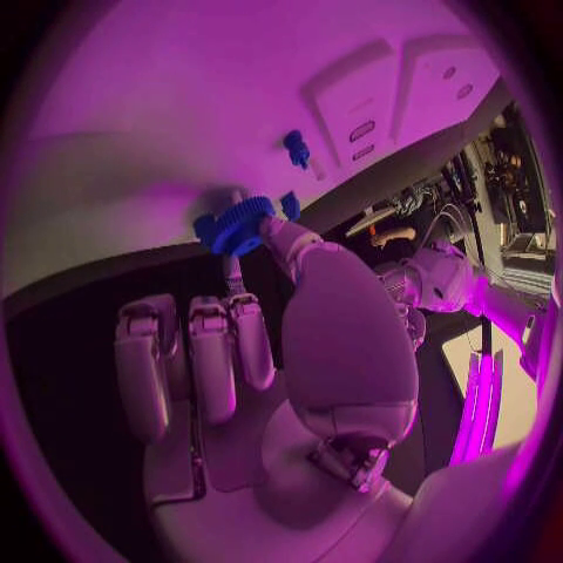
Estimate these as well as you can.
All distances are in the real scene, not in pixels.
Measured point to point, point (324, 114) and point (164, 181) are 100 millimetres apart.
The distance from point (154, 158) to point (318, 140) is 112 millimetres.
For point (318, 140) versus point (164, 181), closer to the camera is point (164, 181).
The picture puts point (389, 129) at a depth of 97 millimetres.
